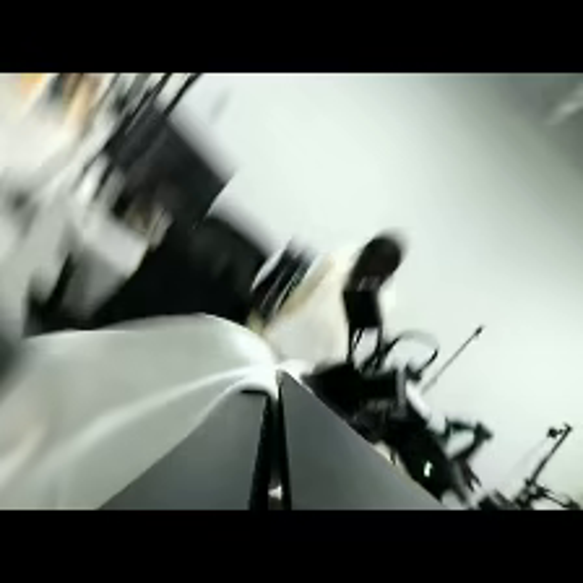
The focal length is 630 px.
Prompt: What depth does the camera see the point at x=144, y=269 at?
Response: 6.0 ft

Prompt: Let me check the distance from the point at x=134, y=295 to the point at x=144, y=269.
Response: 0.3 ft

Prompt: Depth reading at the point at x=149, y=271?
Response: 6.0 ft

Prompt: what is distance of the point at x=134, y=295 to the camera
Response: 6.0 ft

